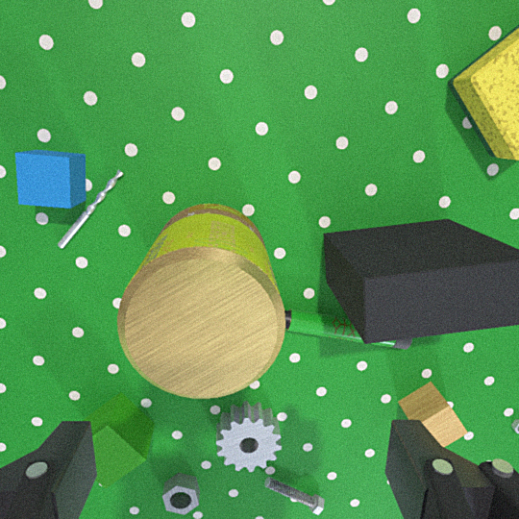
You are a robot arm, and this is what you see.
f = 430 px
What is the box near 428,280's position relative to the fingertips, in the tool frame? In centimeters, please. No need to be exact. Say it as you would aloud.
nine centimetres right / two centimetres up / nine centimetres forward
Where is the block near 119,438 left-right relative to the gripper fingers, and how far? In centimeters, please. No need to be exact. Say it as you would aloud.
eight centimetres left
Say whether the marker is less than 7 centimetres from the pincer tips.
no
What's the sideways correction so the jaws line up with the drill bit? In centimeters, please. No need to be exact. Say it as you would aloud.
ten centimetres left
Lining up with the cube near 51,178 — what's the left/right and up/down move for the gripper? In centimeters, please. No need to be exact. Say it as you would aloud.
eleven centimetres left / six centimetres up
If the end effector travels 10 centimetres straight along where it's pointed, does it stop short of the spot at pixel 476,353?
yes
